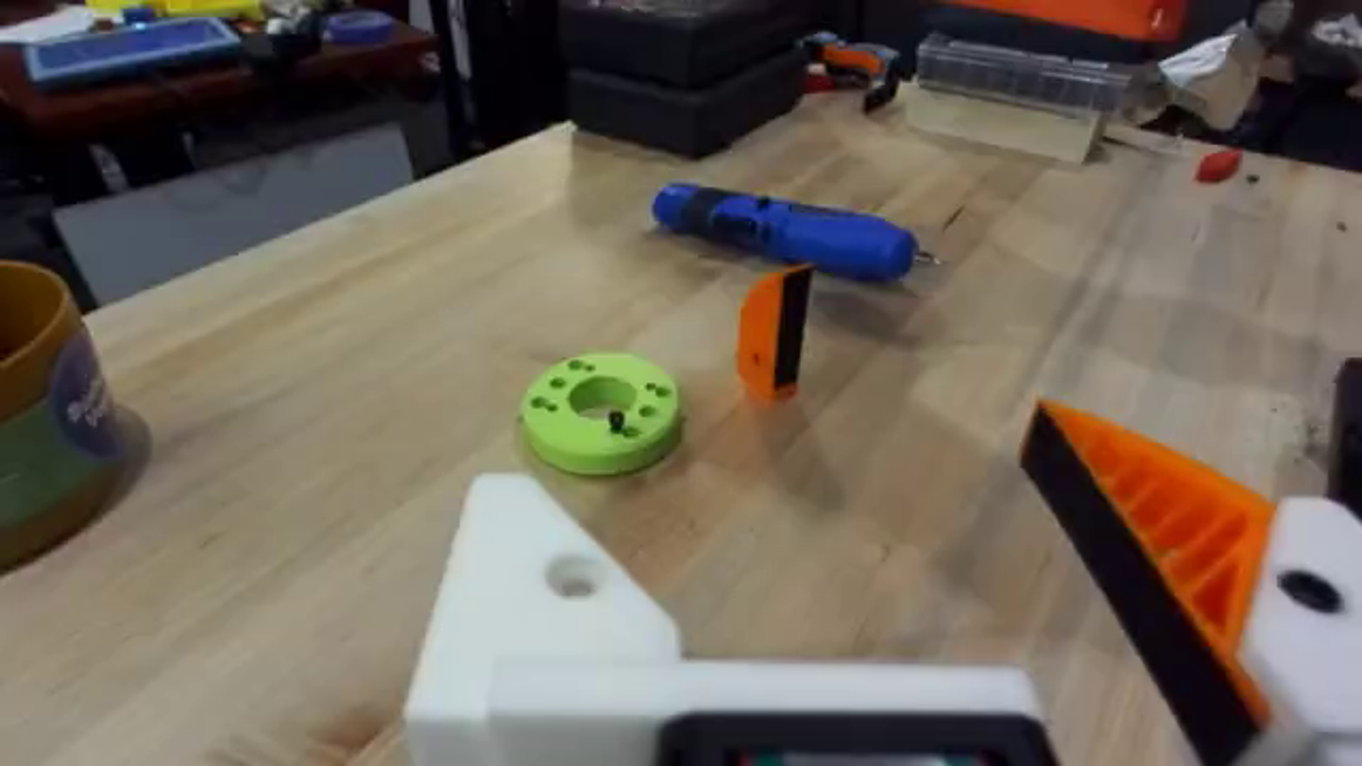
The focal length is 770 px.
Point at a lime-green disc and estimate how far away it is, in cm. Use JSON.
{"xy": [592, 443], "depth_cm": 40.1}
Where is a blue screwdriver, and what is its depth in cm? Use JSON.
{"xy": [854, 245], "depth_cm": 54.7}
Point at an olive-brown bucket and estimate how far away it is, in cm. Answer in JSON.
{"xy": [58, 424], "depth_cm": 34.8}
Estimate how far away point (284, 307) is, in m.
0.54
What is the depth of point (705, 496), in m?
0.40
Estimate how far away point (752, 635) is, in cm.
33.5
